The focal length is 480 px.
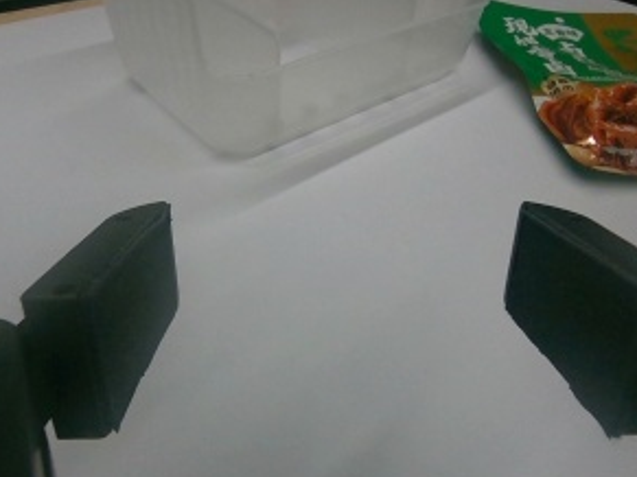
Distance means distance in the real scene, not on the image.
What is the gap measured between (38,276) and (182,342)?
70mm

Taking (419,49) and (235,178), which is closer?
(235,178)

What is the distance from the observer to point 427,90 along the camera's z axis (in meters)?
0.336

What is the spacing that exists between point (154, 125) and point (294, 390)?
7.39 inches

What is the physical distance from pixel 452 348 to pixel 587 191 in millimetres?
147

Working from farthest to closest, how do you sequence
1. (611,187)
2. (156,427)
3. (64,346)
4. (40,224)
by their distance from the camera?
1. (611,187)
2. (40,224)
3. (156,427)
4. (64,346)

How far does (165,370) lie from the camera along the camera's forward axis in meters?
0.167

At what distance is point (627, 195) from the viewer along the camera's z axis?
0.880ft

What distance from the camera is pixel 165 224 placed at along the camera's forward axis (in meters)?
0.098

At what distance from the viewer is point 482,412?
0.166 metres

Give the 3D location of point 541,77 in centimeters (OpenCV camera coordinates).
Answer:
(15.6, -11.3, 33.4)

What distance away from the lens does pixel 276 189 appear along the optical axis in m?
0.245

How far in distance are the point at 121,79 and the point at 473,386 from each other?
0.937 ft

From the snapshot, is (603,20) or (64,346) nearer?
(64,346)

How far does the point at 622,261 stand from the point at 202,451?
128 millimetres

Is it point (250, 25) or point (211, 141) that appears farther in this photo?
point (211, 141)

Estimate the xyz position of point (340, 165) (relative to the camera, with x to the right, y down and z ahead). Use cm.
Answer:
(1.2, -4.1, 26.5)

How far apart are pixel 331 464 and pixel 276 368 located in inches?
1.52

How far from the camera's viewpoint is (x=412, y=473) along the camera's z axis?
149 mm

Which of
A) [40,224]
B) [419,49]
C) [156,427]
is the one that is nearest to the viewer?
[156,427]

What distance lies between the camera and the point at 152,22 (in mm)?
239

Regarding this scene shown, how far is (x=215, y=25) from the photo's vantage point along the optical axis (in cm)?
24.5

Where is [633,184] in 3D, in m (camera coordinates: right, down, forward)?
(0.182, -0.031, 0.276)
